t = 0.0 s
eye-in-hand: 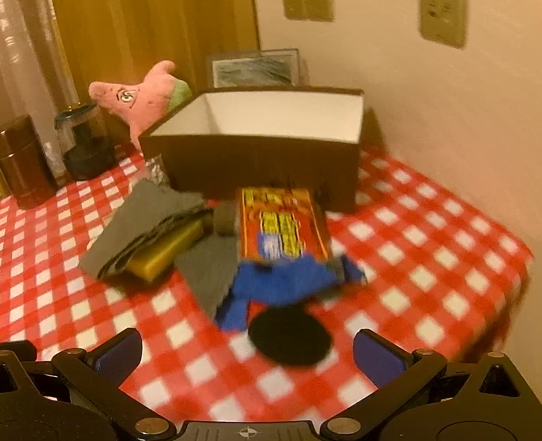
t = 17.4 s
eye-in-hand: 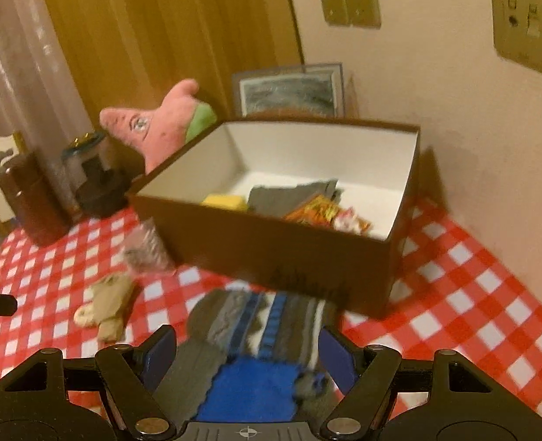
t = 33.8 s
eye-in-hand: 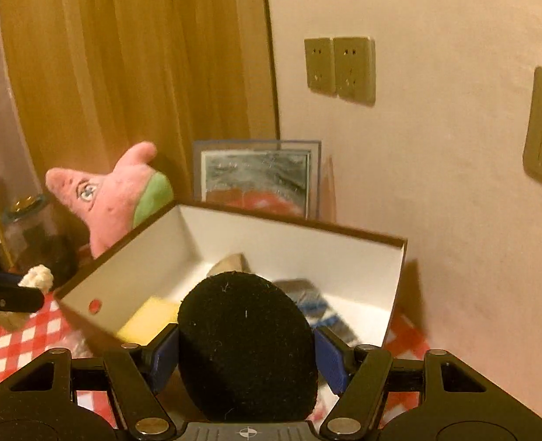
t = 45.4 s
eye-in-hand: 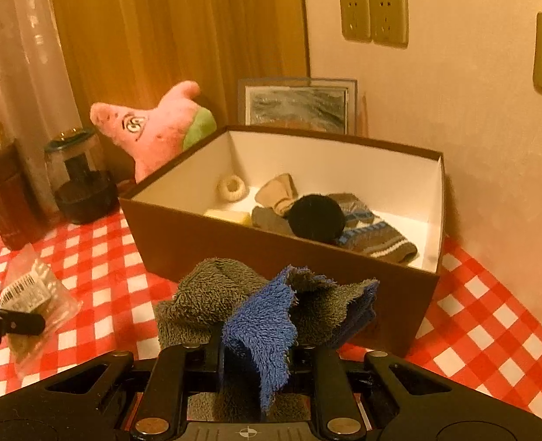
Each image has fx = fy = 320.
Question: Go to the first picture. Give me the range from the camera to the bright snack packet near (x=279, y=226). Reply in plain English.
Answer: The depth is 39.7 cm.

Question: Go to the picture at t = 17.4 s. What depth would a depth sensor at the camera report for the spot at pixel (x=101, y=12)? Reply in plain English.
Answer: Looks like 49.5 cm.

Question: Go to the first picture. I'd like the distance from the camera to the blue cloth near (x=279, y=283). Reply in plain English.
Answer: Its depth is about 35.0 cm.

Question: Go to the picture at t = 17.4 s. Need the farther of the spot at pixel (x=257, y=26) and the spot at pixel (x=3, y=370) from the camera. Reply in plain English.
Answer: That's the spot at pixel (x=257, y=26).

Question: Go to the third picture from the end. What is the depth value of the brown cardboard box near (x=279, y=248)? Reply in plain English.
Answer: I'd say 32.3 cm.

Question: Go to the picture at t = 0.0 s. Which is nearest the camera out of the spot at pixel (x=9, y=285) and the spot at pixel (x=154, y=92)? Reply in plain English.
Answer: The spot at pixel (x=9, y=285).

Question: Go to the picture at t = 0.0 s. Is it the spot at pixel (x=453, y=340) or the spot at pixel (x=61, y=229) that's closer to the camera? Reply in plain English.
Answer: I'd say the spot at pixel (x=453, y=340).

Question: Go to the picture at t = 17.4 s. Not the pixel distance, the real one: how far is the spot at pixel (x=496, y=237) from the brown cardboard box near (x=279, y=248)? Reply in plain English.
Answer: That's roughly 28.3 cm.

